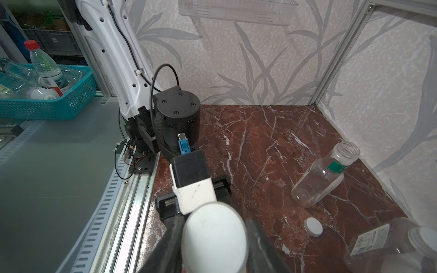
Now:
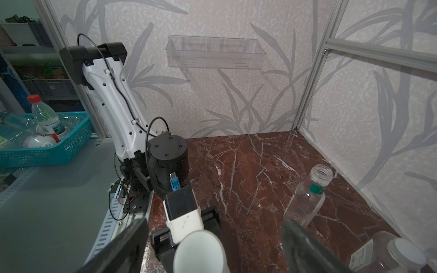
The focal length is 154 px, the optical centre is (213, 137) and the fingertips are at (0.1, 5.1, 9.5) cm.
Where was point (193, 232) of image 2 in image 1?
[206, 204]
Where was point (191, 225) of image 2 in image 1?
[203, 195]
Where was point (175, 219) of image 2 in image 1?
[183, 187]
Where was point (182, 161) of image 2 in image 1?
[193, 122]
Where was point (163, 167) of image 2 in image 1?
[171, 127]
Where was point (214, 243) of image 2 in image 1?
[235, 220]
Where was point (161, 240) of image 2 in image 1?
[167, 204]
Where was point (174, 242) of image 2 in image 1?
[183, 211]
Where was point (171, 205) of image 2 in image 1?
[179, 170]
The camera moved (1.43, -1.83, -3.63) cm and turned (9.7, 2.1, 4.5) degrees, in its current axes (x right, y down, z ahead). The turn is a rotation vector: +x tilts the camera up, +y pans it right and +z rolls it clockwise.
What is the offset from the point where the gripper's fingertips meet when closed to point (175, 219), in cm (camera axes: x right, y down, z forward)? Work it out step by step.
Match in image 1: (183, 187)
Lens distortion: small
With the camera's turn undone = (183, 187) rotated by (-9.7, -2.1, -4.5) degrees = (180, 221)
Parallax in x = 180 - 175 = 5 px, too small to triangulate
Depth by eye ≈ 15.4 cm
Right of the camera ≈ -3.9 cm
Down from the camera ≈ 7.7 cm
From the fingertips = (right, down, depth) - fingertips = (-3.9, 7.7, 15.4) - (0.1, 5.1, 9.5) = (-4.0, 2.6, 5.9) cm
Between the fingers? no
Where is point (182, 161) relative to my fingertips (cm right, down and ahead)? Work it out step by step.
Match in image 1: (193, 122)
Lens distortion: small, but non-square pixels can throw off triangulation
Depth by eye ≈ 24.1 cm
Right of the camera ≈ -4.9 cm
Down from the camera ≈ 3.5 cm
From the fingertips = (right, down, depth) - fingertips = (-4.9, 3.5, 24.1) - (0.1, 5.1, 9.5) = (-5.0, -1.6, 14.6) cm
Between the fingers? no
